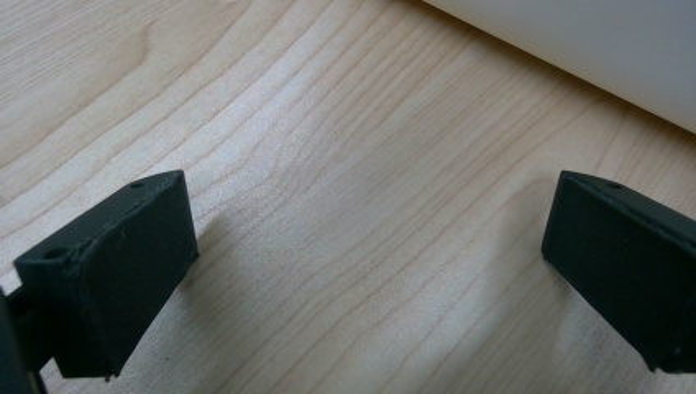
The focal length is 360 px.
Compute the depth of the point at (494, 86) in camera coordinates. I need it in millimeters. Close to 119 mm.
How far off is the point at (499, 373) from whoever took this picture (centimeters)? Approximately 8.7 cm.
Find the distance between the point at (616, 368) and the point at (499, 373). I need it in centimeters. 3.0 cm or so.
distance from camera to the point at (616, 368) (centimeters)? Somewhere near 8.8 cm.
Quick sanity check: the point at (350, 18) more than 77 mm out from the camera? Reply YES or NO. YES
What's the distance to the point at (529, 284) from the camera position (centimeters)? Depth: 9.5 cm.
